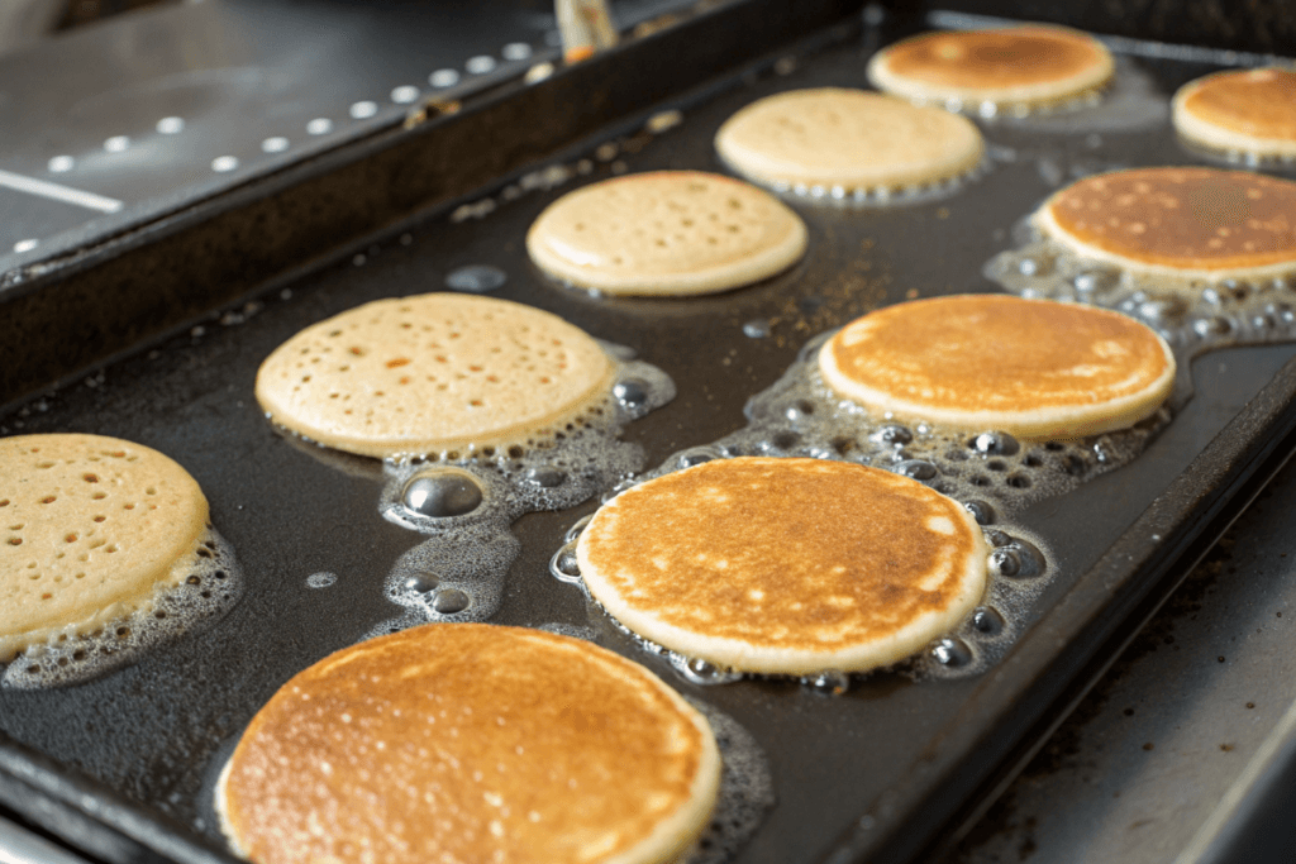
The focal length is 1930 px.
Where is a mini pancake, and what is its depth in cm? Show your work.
Pixel: (784, 562)
Opposite edges: (577, 558), (985, 571)
Span in the image = √((985 - 577)² + (571 - 558)²) = 408 px
Real span ≈ 9.3 cm
Distance = focal length × real span / span in the image = 1930 × 9.3 / 408 = 44.0 cm
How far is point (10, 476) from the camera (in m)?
0.47
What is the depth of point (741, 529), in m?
0.45
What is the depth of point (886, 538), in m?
0.45
